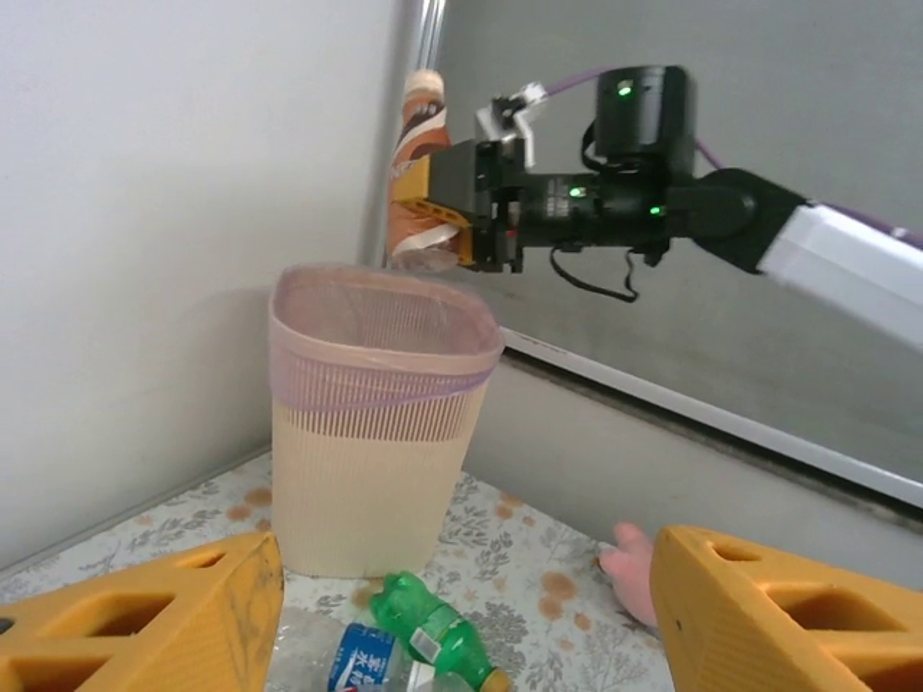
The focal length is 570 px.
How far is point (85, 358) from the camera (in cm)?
60.8
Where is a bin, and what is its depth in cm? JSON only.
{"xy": [378, 433], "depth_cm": 56.1}
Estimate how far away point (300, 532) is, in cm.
61.6
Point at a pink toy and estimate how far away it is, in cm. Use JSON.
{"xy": [635, 570], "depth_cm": 65.9}
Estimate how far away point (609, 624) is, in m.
0.664
